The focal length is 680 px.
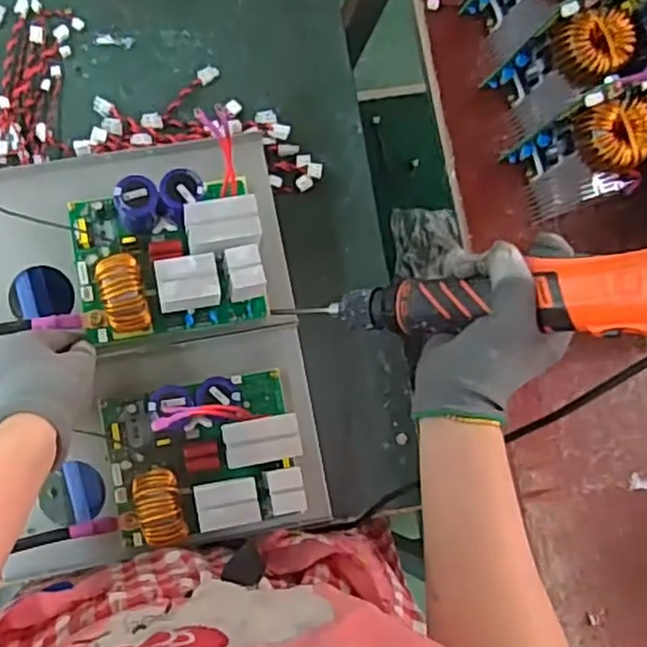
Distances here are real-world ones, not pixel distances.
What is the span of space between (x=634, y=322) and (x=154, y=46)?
52.4cm

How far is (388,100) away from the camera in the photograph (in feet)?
3.789

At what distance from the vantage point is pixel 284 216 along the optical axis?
698mm

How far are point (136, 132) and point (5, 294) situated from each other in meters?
0.215

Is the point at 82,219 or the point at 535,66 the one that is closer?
the point at 82,219

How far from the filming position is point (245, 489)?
0.491 meters

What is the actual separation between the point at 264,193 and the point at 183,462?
243 millimetres

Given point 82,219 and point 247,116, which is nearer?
point 82,219

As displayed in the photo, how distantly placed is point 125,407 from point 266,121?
1.059 ft

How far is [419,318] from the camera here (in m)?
0.495

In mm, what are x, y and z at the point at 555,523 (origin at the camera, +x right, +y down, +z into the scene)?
(208, 184, 638)

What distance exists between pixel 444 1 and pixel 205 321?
384mm

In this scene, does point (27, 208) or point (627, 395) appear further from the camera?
point (627, 395)

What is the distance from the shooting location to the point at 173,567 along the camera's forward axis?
0.468m

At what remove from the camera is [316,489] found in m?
0.575

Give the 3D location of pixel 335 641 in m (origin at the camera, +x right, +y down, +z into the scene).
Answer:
(0.005, 0.141, 0.293)

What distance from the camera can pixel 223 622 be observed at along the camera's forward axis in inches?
12.99

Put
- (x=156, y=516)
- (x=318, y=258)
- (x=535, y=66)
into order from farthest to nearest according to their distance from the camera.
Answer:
(x=318, y=258), (x=535, y=66), (x=156, y=516)

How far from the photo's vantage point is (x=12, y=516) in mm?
385

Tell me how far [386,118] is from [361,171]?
480 millimetres

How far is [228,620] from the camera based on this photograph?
1.088 ft

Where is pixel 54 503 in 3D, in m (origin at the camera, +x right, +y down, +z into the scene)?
(-0.249, 0.166, 0.595)

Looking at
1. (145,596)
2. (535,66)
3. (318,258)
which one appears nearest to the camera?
(145,596)
